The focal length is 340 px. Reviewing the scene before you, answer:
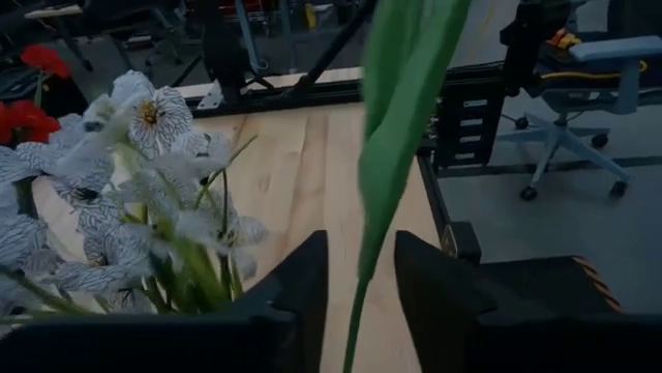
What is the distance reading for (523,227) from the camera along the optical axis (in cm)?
156.7

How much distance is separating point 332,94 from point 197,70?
3234 millimetres

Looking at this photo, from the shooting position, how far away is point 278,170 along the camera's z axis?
57.9 cm

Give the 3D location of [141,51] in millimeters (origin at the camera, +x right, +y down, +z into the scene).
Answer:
(-2374, -1708, 4101)

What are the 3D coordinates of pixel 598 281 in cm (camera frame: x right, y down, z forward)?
(100.8, 34.8, 125.9)

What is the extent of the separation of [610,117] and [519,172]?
0.91m

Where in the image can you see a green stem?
(357,312)

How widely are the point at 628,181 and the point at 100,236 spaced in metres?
2.19

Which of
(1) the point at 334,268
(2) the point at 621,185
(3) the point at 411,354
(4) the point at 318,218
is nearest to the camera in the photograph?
(3) the point at 411,354

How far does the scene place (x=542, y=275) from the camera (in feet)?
4.27

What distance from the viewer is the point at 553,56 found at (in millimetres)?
1387

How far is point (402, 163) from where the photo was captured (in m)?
0.10

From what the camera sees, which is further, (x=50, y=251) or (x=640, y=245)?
(x=640, y=245)

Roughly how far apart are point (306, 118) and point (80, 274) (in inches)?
23.65

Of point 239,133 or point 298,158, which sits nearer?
point 298,158

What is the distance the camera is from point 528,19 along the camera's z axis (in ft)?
2.05

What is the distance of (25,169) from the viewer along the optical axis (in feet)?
0.45

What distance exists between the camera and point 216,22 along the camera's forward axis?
0.64 meters
